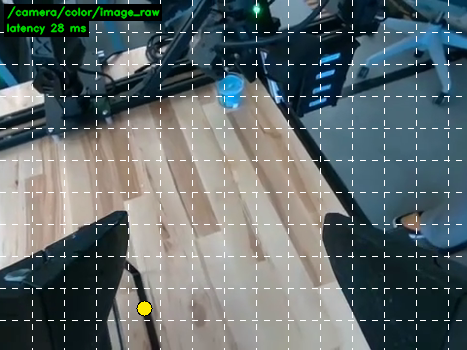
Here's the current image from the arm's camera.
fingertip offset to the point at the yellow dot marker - 8.5 centimeters to the left, 25.4 centimeters down, 24.0 centimeters forward.
